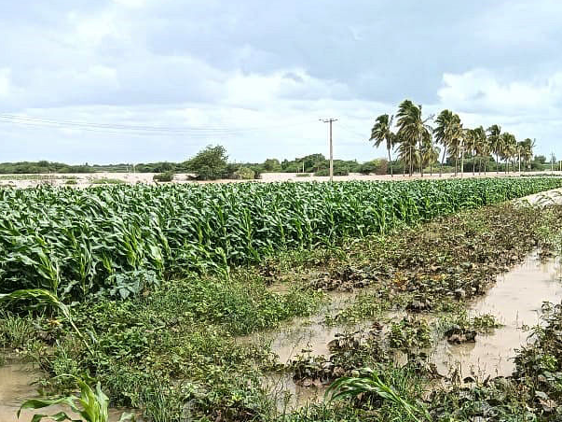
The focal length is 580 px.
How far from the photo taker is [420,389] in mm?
4850

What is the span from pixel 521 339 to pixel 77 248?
6.20 metres

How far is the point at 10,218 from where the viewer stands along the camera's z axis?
9098mm

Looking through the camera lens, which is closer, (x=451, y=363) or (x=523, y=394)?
(x=523, y=394)

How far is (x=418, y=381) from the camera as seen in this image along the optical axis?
5072 mm

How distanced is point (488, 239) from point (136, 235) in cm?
996

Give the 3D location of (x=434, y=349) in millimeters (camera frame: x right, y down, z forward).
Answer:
(1743, 1569, 6375)

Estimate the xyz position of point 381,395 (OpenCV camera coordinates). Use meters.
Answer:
(0.81, 1.48, 4.51)

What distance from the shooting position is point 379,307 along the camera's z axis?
8296 millimetres

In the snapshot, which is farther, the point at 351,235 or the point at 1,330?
the point at 351,235

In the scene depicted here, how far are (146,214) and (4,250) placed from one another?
3.15 metres

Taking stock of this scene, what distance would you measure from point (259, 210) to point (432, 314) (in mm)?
6215

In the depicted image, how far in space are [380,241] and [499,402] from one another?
446 inches

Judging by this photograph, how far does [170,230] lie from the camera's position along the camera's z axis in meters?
11.0

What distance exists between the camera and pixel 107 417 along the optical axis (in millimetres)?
4786

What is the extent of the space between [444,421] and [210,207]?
29.6 ft

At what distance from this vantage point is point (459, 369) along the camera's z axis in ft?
18.4

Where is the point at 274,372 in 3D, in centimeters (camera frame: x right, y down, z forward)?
(-6, 162, 573)

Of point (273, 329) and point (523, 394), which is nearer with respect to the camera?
point (523, 394)

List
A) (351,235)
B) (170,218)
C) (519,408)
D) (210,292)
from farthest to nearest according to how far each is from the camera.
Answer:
1. (351,235)
2. (170,218)
3. (210,292)
4. (519,408)

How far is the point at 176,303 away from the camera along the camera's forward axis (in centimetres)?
822

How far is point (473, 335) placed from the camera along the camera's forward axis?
261 inches

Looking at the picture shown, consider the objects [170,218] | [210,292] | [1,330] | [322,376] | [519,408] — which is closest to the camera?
[519,408]
